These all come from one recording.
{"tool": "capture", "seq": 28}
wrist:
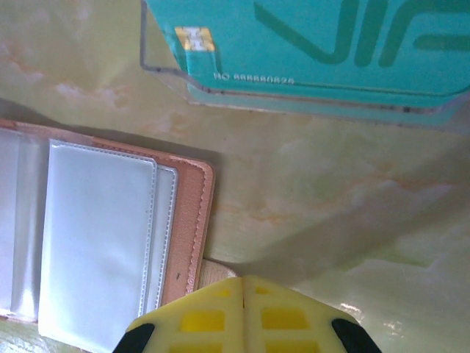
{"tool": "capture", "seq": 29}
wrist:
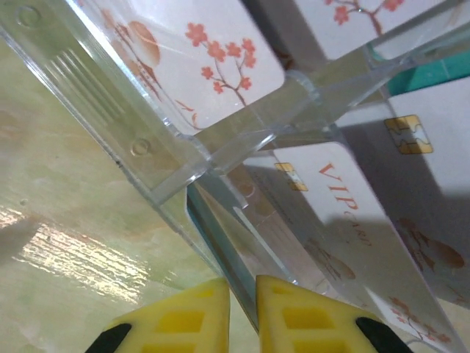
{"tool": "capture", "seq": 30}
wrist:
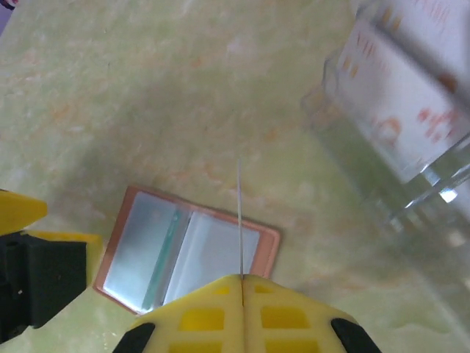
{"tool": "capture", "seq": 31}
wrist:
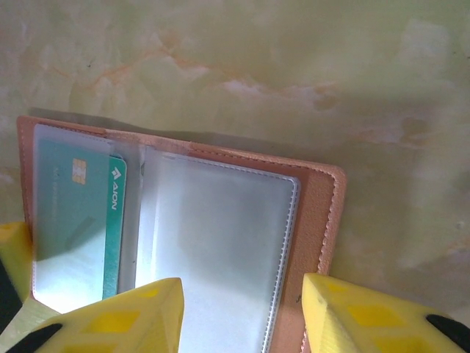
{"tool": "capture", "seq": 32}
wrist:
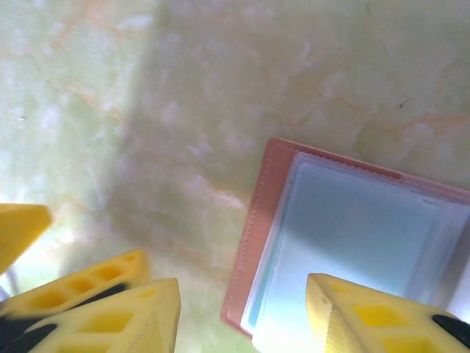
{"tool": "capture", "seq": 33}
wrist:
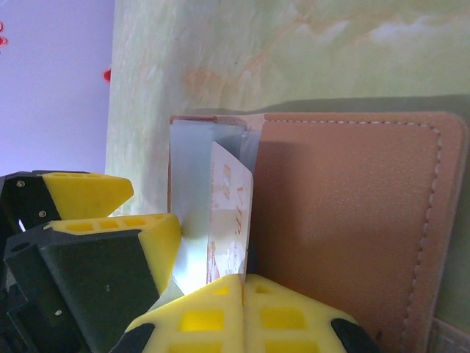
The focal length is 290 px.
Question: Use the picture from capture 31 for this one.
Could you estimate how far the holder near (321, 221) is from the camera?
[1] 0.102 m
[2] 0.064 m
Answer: 1

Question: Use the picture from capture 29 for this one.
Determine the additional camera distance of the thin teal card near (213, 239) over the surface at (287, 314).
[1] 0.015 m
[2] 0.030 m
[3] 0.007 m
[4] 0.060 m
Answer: 2

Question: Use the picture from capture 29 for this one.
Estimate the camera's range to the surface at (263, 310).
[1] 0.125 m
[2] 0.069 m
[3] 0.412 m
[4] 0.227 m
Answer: 2

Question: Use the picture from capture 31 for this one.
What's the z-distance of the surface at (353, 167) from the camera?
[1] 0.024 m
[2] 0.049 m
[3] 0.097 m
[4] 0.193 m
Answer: 3

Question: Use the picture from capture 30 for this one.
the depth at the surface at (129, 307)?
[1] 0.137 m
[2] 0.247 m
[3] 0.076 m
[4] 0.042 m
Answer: 2

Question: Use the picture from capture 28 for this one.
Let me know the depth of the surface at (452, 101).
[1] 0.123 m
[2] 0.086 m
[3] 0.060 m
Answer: 2

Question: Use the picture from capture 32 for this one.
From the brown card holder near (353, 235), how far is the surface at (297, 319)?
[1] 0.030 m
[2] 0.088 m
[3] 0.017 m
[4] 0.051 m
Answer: 4

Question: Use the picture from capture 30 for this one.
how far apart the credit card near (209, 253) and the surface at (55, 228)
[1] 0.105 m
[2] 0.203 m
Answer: 2

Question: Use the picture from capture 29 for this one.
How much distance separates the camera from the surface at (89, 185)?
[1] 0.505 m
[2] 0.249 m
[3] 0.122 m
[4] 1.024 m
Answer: 3

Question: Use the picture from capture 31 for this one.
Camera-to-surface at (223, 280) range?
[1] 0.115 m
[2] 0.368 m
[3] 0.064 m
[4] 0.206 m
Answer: 1

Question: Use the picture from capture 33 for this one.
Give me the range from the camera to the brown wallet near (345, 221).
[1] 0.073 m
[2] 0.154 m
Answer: 1

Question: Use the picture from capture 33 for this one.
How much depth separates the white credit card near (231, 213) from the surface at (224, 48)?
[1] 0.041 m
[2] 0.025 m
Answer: 1

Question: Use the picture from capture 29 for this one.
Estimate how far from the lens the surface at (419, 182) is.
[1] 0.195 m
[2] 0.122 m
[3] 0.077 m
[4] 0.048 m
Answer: 3

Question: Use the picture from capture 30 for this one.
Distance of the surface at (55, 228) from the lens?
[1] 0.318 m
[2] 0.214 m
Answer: 1

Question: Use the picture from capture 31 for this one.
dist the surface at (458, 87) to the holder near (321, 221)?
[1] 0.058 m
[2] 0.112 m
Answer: 1

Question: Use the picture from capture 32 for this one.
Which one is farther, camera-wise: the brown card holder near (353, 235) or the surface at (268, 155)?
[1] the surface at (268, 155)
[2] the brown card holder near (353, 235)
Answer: 1

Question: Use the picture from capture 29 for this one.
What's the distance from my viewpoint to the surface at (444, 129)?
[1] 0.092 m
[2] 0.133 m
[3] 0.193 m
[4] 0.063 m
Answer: 4

